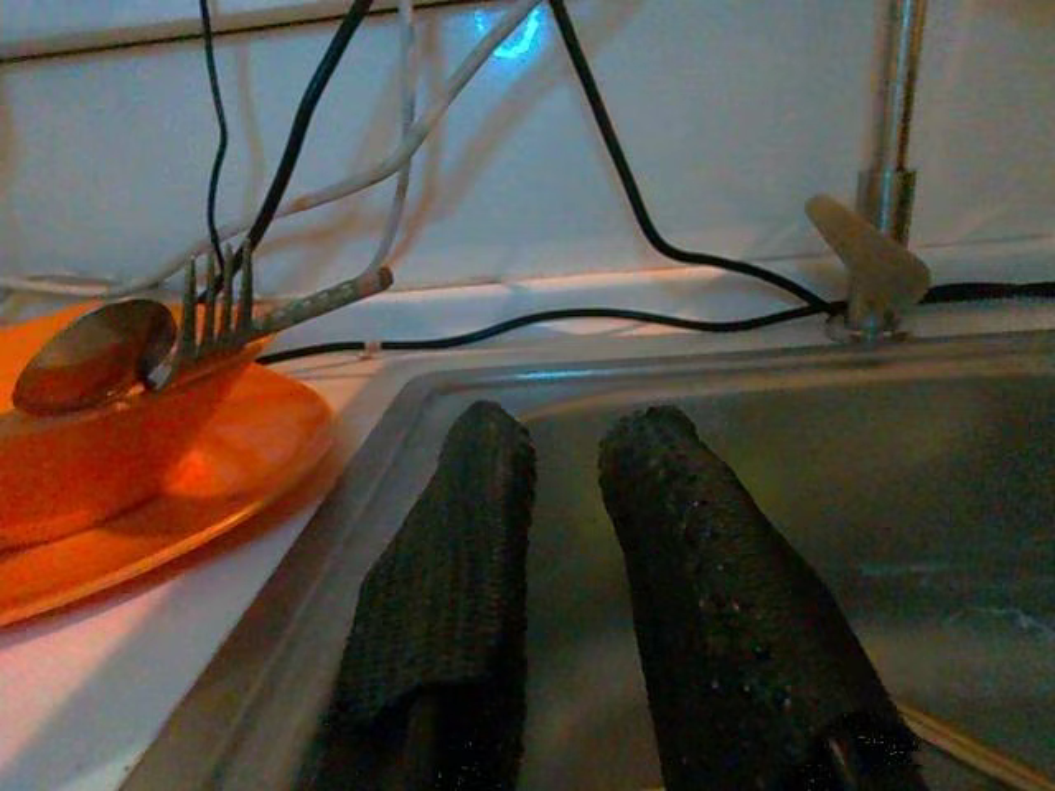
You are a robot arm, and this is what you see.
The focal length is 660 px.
Is the spoon at 91,348's width under 5 cm? Yes or no?
Answer:
yes
Say the depth of the spoon at 91,348. (Unit: cm) Reply in plain English.
Answer:
Somewhere near 19.8 cm.
